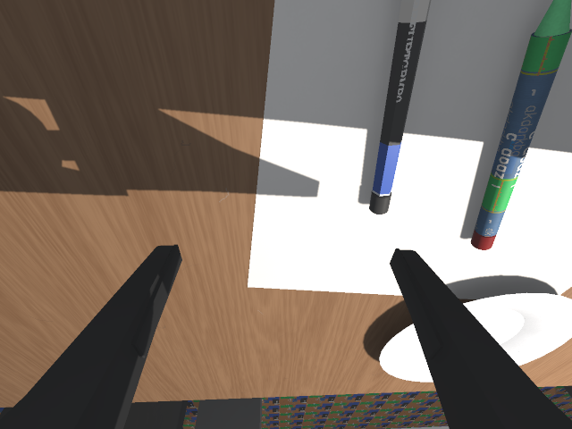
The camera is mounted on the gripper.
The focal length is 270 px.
depth from camera for the pencil @ x=398, y=98
[m] 0.103
what is distance of pixel x=266, y=192 to the camera
[m] 0.139
Which is closest to the camera between the pen @ x=523, y=117 and the plate @ x=509, y=325? pen
From this vantage point, how far off is pixel x=18, y=238? [m] 0.153
I want the one farther from the camera, pixel x=280, y=286 or pixel x=221, y=148. pixel x=280, y=286
